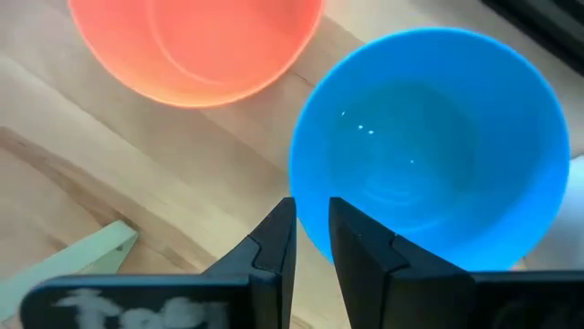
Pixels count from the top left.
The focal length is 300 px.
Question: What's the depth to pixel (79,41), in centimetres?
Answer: Pixel (79,41) sits about 18.5 cm away.

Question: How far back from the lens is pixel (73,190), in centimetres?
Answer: Its depth is about 19.9 cm.

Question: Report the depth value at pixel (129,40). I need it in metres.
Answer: Close to 0.155 m.

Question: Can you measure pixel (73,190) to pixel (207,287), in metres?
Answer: Looks like 0.214 m.

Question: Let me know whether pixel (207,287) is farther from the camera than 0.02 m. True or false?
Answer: true

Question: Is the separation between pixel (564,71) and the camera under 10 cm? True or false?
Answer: false

